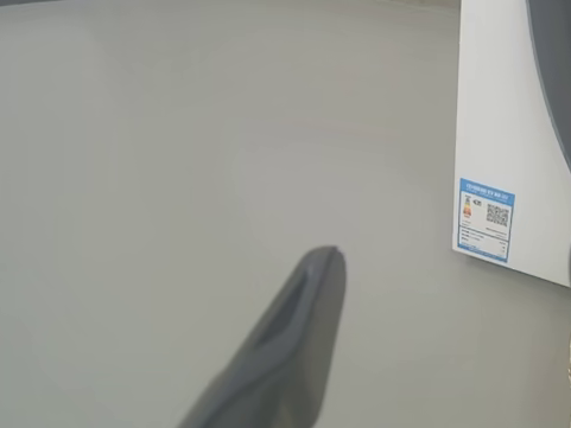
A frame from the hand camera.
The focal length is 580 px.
Operator: Could you estimate how far the point at (254, 43) is from the camera (inches)?
Robot: 48.8 inches
Operator: is the point at (558, 319) further away than 18 inches from cam
Robot: Yep
Operator: What's the depth of the point at (308, 152) in this frame (inches)?
Robot: 36.7 inches
Operator: Report the point-to-point distance between the point at (308, 152) and the point at (316, 236). [inches]
Robot: 7.7 inches
Operator: How much extra distance from the camera does the point at (414, 103) have compared with the point at (316, 236) (inches)?
Robot: 9.3 inches
Operator: Using depth, how far is the point at (414, 103) from the point at (400, 85) (inches)?
Robot: 2.7 inches
Operator: What's the camera depth reading for the point at (404, 24) (inches)?
Robot: 49.7 inches
